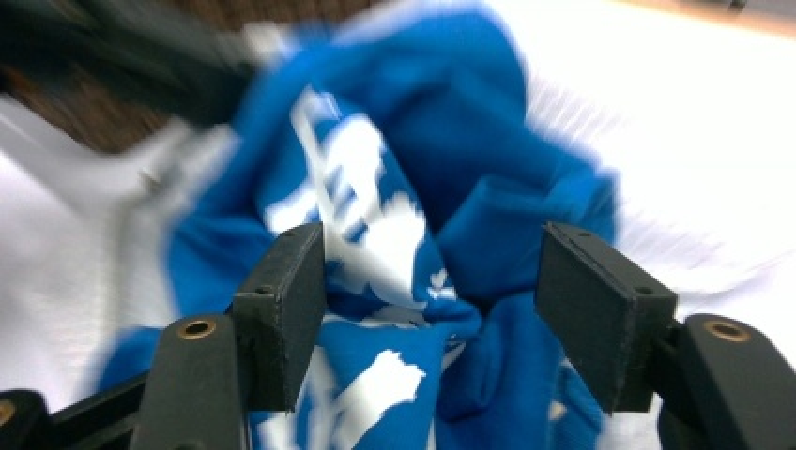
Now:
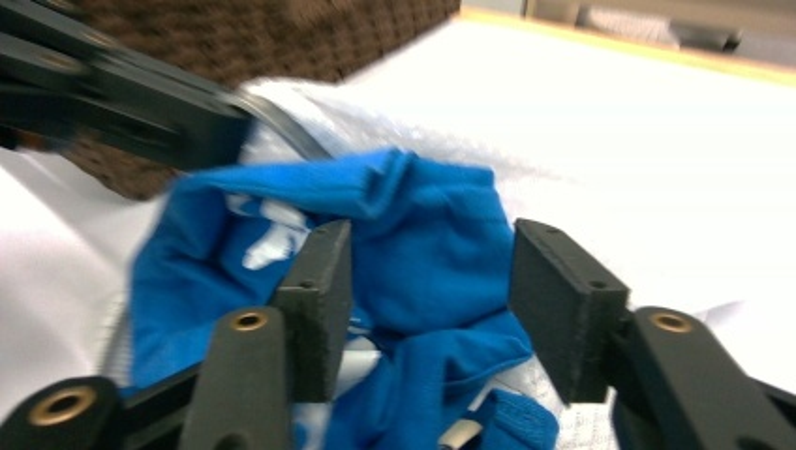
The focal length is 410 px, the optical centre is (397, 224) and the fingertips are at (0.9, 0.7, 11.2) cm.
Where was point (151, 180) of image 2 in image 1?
[124, 134]
